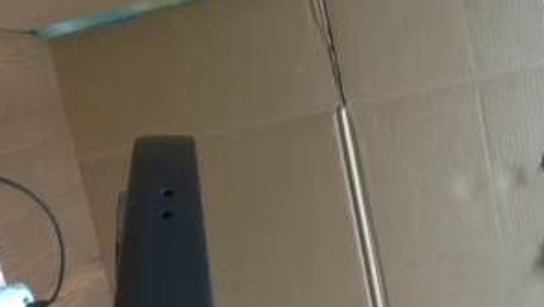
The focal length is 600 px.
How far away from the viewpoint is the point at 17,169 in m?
0.779

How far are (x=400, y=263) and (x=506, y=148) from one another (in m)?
0.230

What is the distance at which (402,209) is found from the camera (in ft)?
3.185

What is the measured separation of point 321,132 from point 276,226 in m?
0.167

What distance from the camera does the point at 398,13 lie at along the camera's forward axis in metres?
0.934

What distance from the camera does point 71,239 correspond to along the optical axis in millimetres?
902

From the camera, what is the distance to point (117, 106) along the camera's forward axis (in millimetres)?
977

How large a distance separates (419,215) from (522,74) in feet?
0.817

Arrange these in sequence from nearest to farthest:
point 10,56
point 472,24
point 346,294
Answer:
1. point 10,56
2. point 472,24
3. point 346,294

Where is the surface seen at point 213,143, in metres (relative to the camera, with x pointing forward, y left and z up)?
(0.974, 0.097, 0.016)

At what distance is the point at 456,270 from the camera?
0.977m

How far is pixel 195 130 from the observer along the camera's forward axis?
97.4 cm

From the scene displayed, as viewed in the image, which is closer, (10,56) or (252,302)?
(10,56)

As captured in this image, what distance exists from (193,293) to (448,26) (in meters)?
0.909

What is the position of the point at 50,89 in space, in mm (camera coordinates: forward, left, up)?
(947, 363, 106)

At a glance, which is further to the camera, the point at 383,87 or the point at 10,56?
the point at 383,87

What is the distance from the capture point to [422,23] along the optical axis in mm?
933

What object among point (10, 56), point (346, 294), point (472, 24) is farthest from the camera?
point (346, 294)

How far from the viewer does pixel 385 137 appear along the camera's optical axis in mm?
958

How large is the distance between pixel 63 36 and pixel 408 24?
542mm

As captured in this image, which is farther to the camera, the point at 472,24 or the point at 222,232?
the point at 222,232

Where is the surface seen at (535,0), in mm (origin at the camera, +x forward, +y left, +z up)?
(921, -363, 214)

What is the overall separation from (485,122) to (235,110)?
0.369 meters
